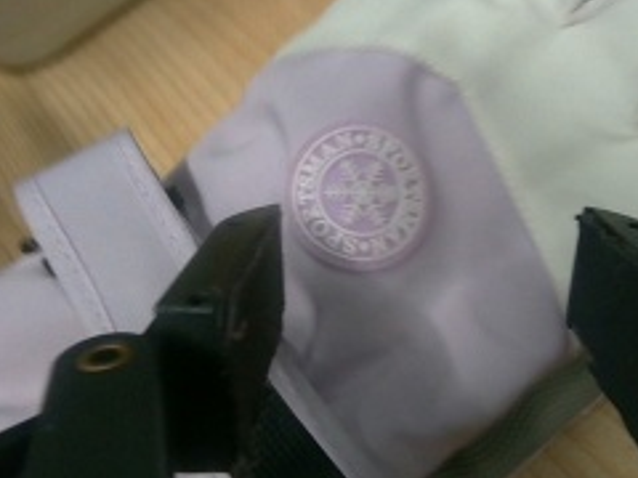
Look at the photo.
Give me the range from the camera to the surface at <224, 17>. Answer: approx. 237 mm
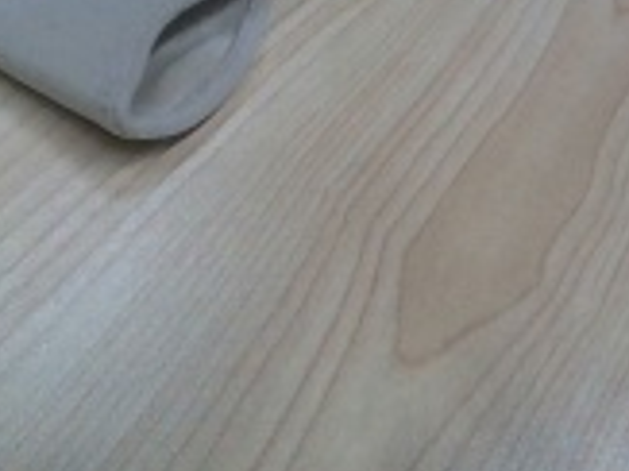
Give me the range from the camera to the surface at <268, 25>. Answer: approx. 196 mm
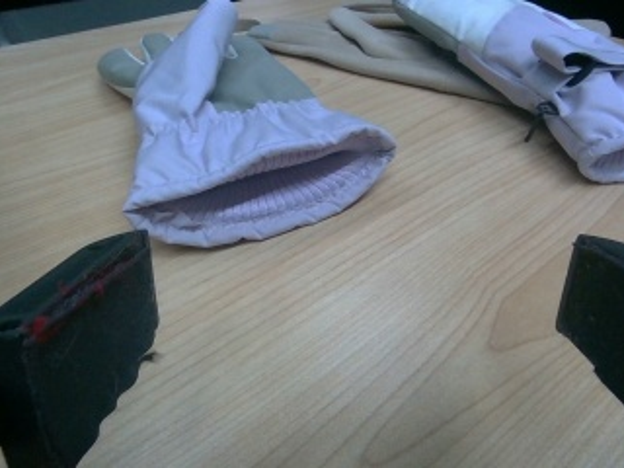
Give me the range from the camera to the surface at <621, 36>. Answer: approx. 404 mm
